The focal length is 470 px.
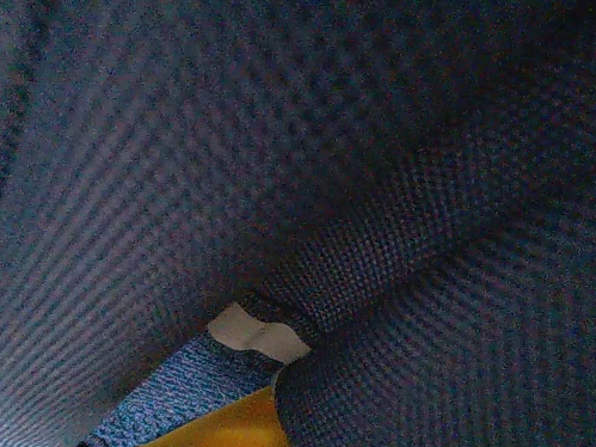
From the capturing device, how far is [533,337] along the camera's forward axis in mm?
46

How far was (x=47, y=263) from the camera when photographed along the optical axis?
61 millimetres

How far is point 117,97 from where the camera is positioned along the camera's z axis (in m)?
0.048

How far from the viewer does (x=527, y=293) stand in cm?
4.7

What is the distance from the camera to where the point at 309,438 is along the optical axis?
59 millimetres

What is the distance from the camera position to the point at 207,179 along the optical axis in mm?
52

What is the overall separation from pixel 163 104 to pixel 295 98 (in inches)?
0.53

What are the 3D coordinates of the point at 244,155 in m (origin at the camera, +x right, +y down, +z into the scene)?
(-0.006, -0.007, 0.050)

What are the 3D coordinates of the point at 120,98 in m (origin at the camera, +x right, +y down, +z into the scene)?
(-0.018, -0.013, 0.048)

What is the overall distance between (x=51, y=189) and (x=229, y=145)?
0.075 feet

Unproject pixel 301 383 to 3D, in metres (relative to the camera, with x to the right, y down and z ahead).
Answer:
(0.001, 0.022, 0.064)

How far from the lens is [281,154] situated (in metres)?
0.050

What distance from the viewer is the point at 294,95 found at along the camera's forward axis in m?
0.046

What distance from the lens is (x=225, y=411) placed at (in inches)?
3.05
